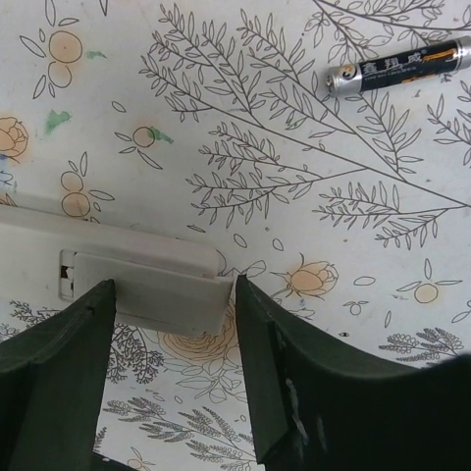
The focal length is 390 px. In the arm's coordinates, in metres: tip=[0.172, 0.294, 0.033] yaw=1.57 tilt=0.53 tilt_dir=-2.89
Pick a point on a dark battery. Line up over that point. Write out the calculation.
Dark battery: pixel (447, 56)
Spot straight below the gripper: (175, 289)
Offset right in the picture ≈ 0.084 m
Offset up in the picture ≈ 0.082 m
Picture right, in the arm's axes = (cos(yaw), sin(yaw)) = (cos(1.57), sin(1.57)) = (0.001, 1.000)
Picture up, in the arm's axes = (-sin(yaw), cos(yaw)) = (-1.000, 0.001)
Move = offset right × picture right + offset up × picture up = 0.084 × (0.001, 1.000) + 0.082 × (-1.000, 0.001) = (-0.082, 0.084) m
Target = tip + move = (0.172, 0.294) + (-0.082, 0.084) = (0.090, 0.378) m
Length of the move = √((-0.082)² + 0.084²) = 0.117 m
Lined up to begin with (within 0.02 m)? 0.117 ≥ 0.02, so no
